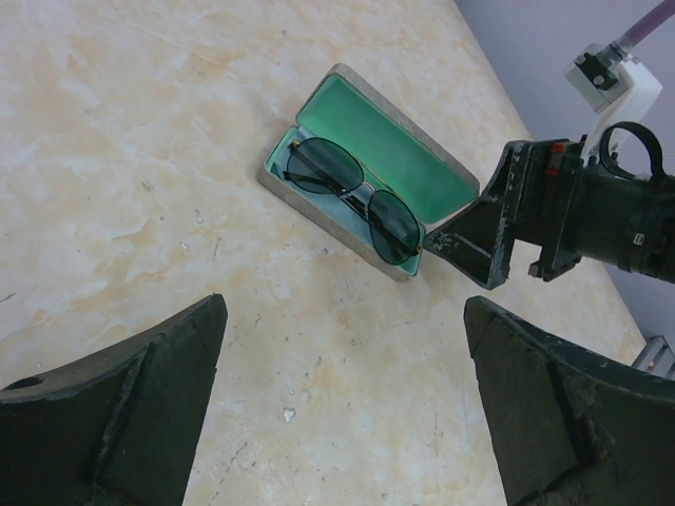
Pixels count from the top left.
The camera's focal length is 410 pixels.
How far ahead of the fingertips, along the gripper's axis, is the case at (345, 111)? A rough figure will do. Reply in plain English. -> About 214 mm, forward only.
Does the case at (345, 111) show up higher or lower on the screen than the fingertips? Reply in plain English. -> In the camera image, the case at (345, 111) appears higher than the fingertips.
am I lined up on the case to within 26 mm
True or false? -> False
